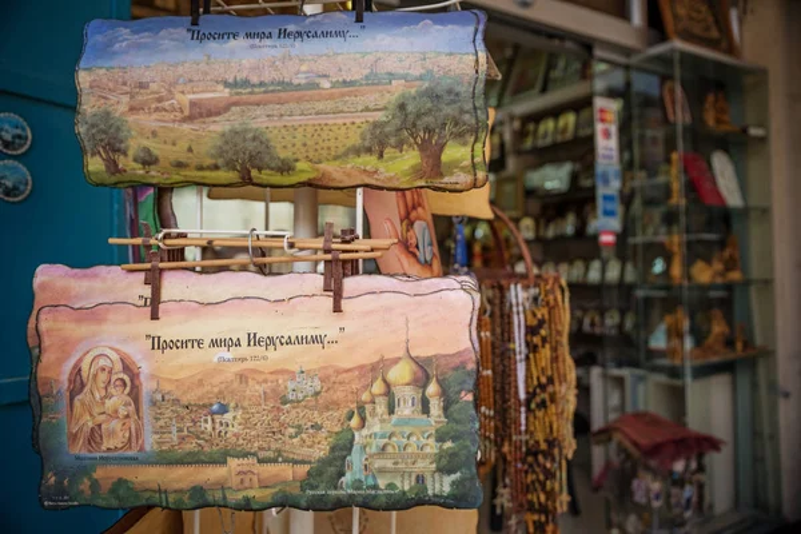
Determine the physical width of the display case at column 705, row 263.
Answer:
0.45 m
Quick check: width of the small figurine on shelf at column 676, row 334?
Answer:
0.06 m
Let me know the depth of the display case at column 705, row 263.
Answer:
2.95 m
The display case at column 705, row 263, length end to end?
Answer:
1.61 m
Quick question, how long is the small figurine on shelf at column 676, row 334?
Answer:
0.18 m
